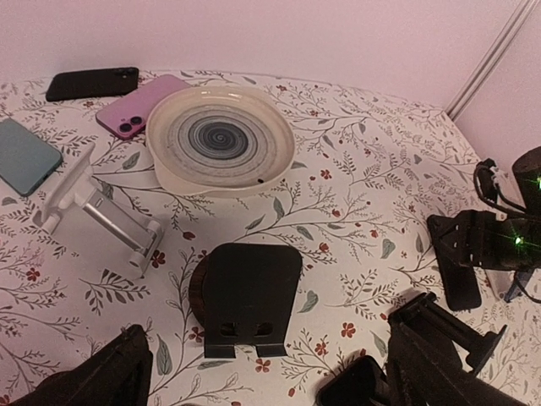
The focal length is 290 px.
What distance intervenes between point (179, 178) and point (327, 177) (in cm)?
19.2

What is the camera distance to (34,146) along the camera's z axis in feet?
0.882

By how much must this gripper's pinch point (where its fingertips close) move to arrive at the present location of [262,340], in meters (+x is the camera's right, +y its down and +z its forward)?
(-0.005, 0.066, 0.127)

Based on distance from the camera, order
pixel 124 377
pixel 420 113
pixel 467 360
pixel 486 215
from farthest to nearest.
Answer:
1. pixel 420 113
2. pixel 486 215
3. pixel 467 360
4. pixel 124 377

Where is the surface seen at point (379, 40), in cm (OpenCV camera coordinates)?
(21.4, -30.5, 46.9)

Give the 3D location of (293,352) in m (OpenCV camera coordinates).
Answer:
(0.023, 0.138, 0.234)

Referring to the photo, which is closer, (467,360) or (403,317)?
(467,360)

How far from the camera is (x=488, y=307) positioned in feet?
1.050

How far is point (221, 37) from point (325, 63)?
202mm

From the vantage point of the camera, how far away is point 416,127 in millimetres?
542

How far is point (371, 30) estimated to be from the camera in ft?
1.469

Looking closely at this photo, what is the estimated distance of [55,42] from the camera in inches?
12.34

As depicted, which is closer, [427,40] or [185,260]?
[185,260]

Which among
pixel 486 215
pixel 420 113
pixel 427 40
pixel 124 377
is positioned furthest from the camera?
pixel 420 113

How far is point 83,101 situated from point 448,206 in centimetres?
59.3

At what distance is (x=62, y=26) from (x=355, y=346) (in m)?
0.562

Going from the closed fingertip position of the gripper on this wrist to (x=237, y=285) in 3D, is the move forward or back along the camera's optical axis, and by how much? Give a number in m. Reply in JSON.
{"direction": "forward", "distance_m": 0.104}

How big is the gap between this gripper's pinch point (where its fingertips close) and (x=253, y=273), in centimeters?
10.3

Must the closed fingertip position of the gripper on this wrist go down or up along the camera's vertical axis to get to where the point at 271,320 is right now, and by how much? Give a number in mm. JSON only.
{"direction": "down", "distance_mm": 44}

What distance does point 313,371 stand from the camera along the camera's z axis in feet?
0.745

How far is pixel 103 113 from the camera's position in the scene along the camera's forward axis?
327 millimetres

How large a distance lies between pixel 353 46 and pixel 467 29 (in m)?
0.302

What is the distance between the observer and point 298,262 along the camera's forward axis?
0.658ft

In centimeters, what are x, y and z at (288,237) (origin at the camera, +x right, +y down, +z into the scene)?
(2.2, 4.1, 30.5)

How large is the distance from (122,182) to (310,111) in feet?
1.022

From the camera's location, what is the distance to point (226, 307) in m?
0.203

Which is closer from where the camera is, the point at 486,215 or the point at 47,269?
the point at 47,269
